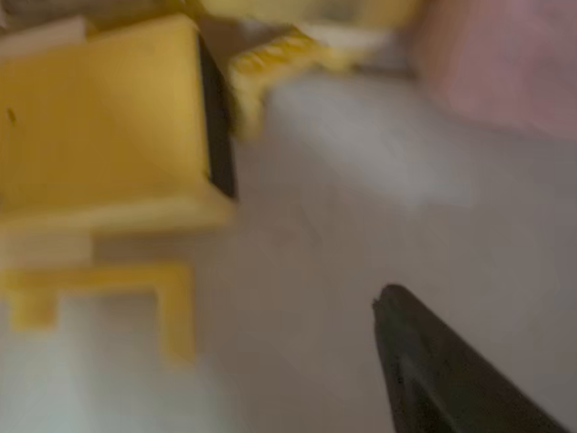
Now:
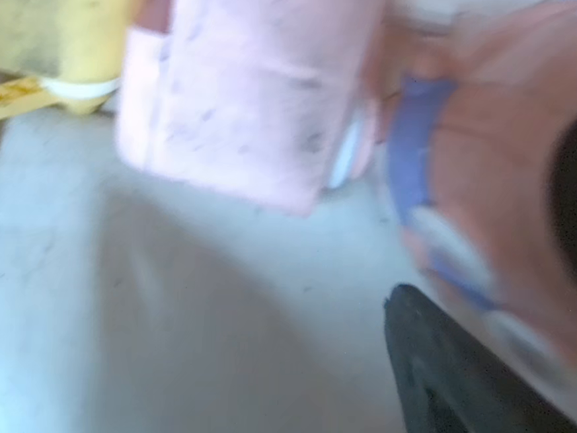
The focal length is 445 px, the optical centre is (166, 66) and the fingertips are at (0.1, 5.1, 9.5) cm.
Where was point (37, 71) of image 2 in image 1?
[326, 20]
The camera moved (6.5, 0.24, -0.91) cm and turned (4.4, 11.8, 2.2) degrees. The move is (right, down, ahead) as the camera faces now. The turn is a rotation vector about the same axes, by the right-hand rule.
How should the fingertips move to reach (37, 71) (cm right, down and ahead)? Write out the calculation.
Same point in image 1: (326, 20)
Lens distortion: small
Corrected for the turn = (326, 20) rotated by (-4.4, -11.8, -2.2) degrees = (227, 52)
Disparity in x = 227 − 37 = 190 px
Pixels from centre = 227 − 166 = 61 px
Depth = (focal length × move right − pixels from centre × move ahead) / disparity = (445 × 6.5 − 61 × (-0.91)) / 190 = (2892.5 − (-55.51)) / 190 = 2948.01 / 190 = 15.5 cm
Right of the camera = (x − centre x) × depth / focal length = (37 − 166) × 15.5 / 445 = -4.5 cm
Down from the camera = (y − centre y) × depth / focal length = (71 − 66) × 15.5 / 445 = 0.2 cm
Offset = (right, down, depth) − fingertips = (-4.5, 0.2, 15.5) − (0.1, 5.1, 9.5) = (-4.6, -4.9, 6.0) cm
Would the fingertips close on that exact spot? no
